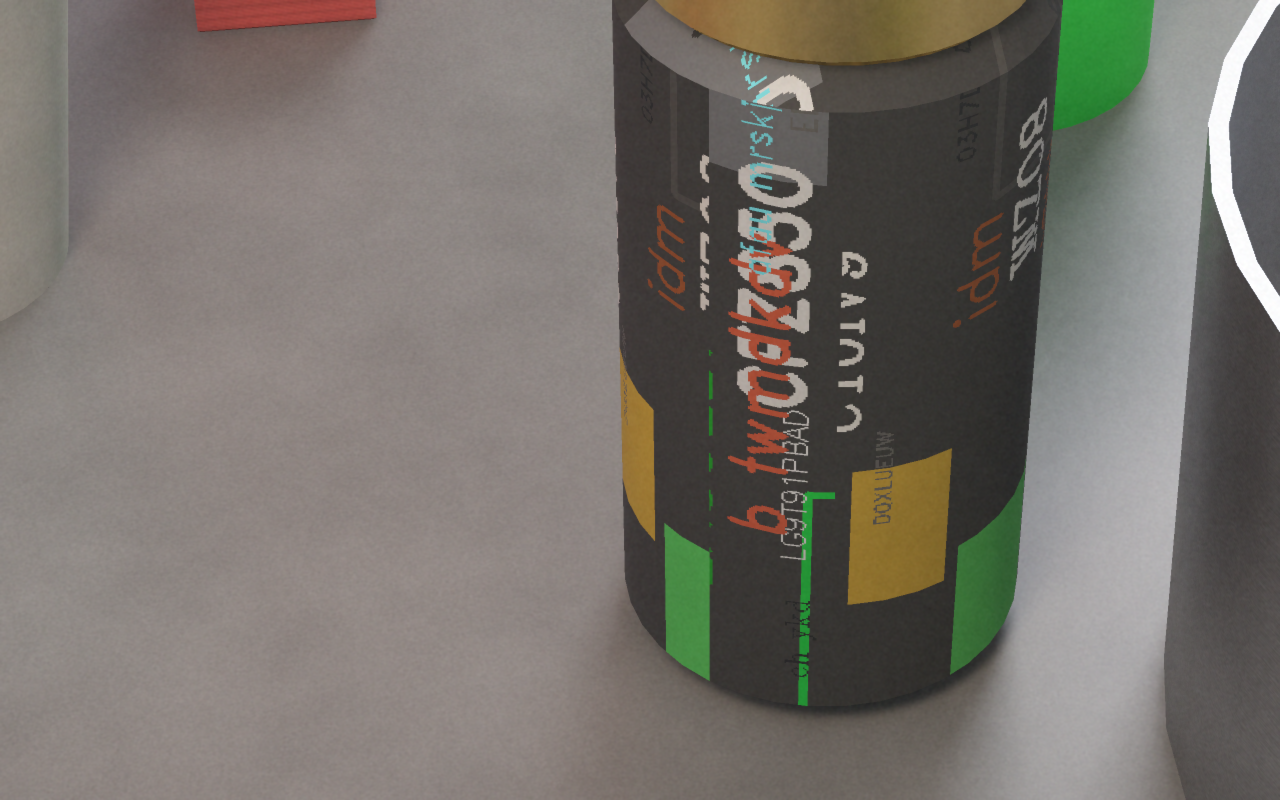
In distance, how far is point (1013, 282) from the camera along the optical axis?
544 mm

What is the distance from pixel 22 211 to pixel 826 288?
0.662 ft

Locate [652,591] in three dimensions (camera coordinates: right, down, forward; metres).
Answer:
(0.002, 0.033, 0.592)

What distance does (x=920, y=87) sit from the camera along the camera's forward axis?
19.94 inches

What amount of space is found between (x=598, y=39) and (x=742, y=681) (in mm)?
206

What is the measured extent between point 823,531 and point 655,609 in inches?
1.80

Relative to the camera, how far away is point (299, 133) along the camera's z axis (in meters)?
0.723

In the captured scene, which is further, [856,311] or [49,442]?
[49,442]

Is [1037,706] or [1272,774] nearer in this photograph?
[1272,774]

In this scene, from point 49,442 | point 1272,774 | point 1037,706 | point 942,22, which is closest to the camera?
point 942,22

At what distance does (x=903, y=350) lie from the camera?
0.537 metres

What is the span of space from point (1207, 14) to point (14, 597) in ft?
0.972

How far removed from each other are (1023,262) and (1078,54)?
6.86 inches

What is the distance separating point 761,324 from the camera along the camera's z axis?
1.752ft

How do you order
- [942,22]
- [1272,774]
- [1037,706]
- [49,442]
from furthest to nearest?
[49,442] → [1037,706] → [1272,774] → [942,22]

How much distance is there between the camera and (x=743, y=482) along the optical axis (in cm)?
55.7

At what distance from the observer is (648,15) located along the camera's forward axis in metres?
0.520

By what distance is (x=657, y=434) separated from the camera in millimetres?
566

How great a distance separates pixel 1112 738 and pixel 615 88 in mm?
144

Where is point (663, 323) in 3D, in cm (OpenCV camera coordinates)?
(0.4, -1.2, 54.8)

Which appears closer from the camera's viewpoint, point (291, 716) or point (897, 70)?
point (897, 70)

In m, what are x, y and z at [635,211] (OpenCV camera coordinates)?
(-0.001, -0.030, 0.542)

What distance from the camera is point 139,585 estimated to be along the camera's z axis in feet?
2.033
